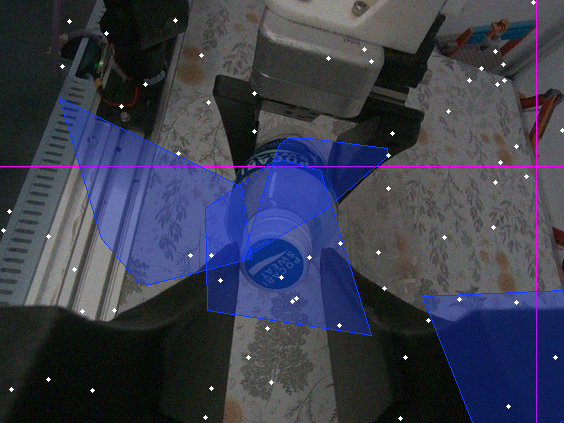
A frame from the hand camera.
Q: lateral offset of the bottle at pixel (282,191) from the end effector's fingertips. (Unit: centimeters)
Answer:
0.1 right
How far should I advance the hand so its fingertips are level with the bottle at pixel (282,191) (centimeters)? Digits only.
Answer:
3.5
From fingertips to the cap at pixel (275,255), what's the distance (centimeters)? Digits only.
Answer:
0.9
